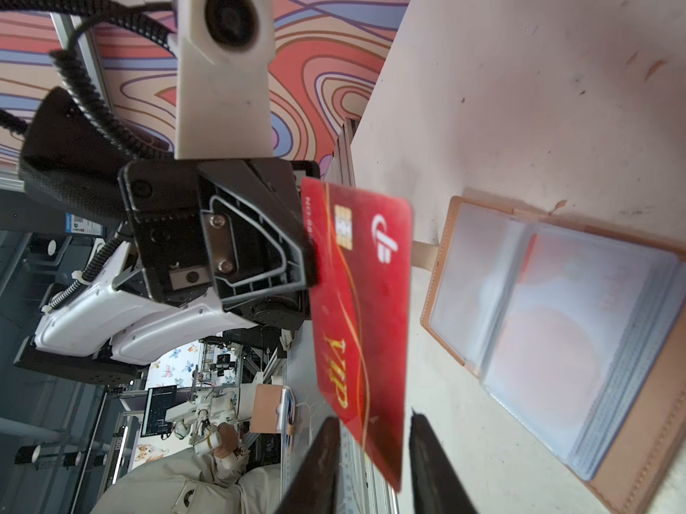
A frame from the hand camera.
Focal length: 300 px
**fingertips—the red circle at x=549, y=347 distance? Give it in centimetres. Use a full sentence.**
Measured from the fingertips, the red circle at x=549, y=347 is 10 cm away.

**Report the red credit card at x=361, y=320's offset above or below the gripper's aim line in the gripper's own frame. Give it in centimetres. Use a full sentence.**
In the tool frame, the vertical correction needed to align with the red credit card at x=361, y=320 is 4 cm up.

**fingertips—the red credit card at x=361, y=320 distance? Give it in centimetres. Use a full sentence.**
Measured from the fingertips, the red credit card at x=361, y=320 is 4 cm away.

